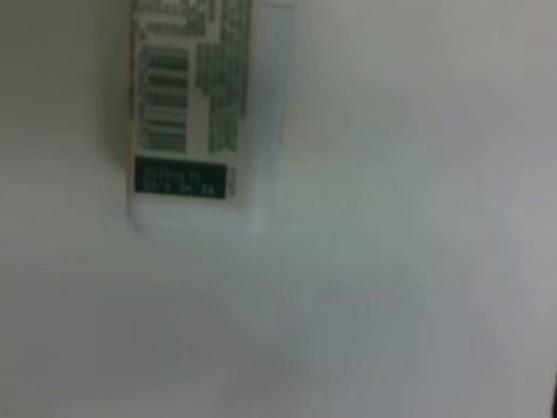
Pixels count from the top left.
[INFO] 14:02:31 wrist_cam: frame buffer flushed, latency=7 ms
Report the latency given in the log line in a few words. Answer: 7 ms
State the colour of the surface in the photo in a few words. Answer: Pale grey or off-white.
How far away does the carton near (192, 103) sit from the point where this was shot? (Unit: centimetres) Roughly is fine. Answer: 18 cm
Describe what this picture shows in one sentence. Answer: A blurry view of a package with printed text and a barcode, partly cut off at the top of the frame, lying on a plain pale surface.
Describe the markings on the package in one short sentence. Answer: It has a striped barcode, blurry lines of small print and a dark rectangle with lighter characters.
